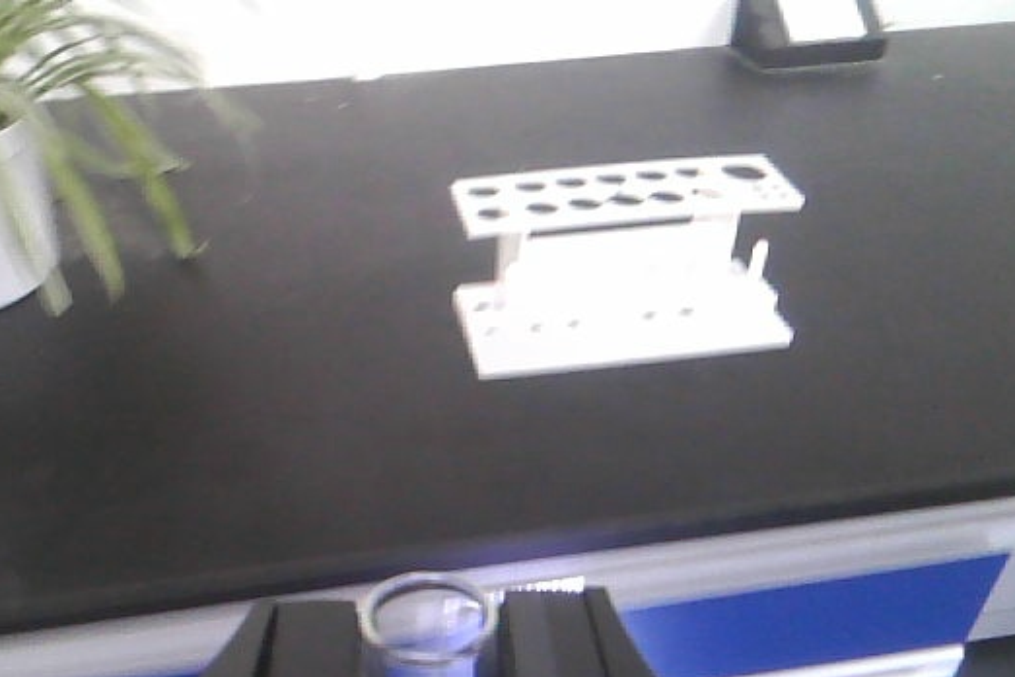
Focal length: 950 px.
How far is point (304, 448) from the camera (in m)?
0.578
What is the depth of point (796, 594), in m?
0.634
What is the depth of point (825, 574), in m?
0.625
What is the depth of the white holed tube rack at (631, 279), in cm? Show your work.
True size ≈ 13.8 cm
Edge pixels: (619, 164), (640, 363)
Apparent size = √((640 - 619)² + (363 - 164)²) = 200 px
Distance from the camera = focal length · true size / apparent size = 950 · 13.8 / 200 = 65.5 cm
